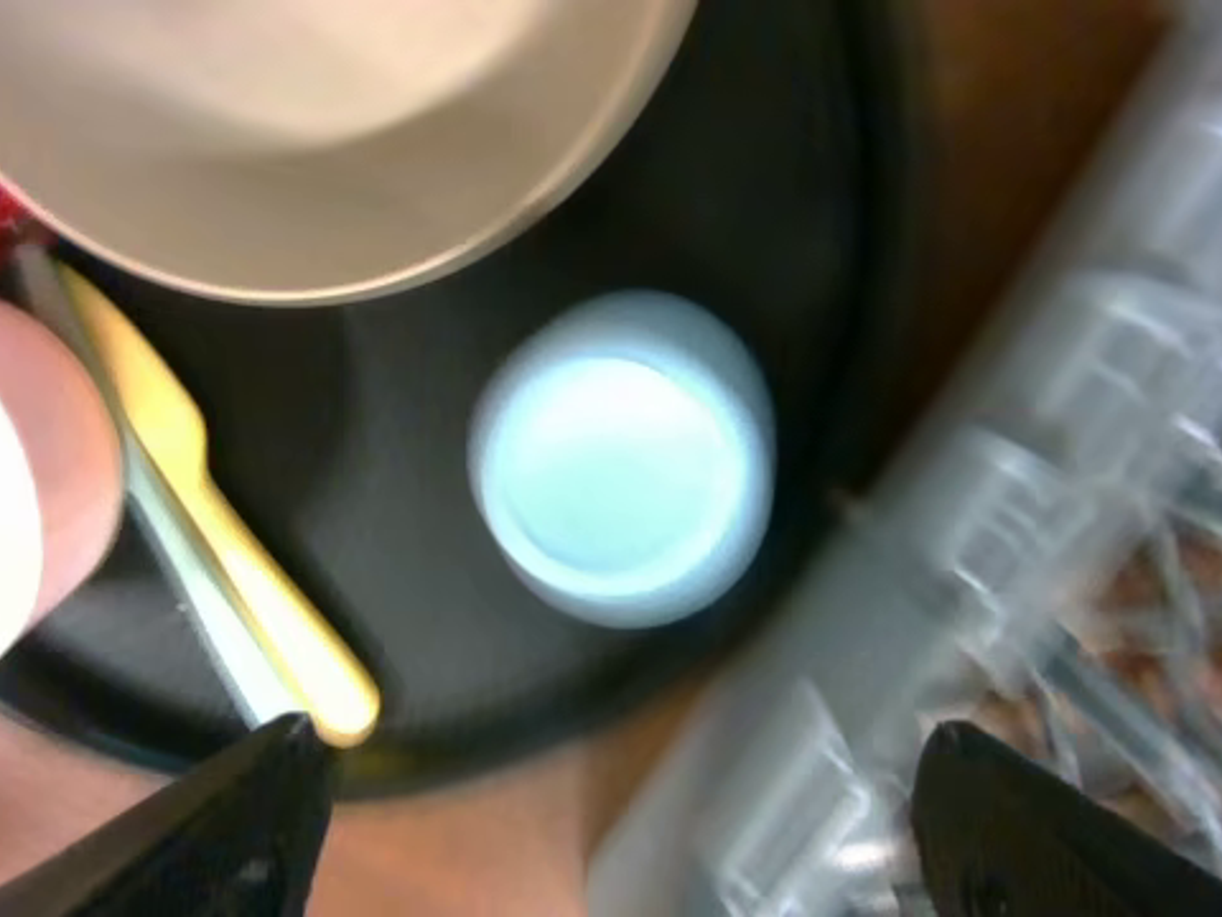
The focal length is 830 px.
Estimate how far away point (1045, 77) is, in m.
0.23
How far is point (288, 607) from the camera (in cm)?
26.1
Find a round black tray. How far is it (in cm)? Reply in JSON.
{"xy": [739, 212], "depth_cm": 23.8}
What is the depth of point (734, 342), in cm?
24.5
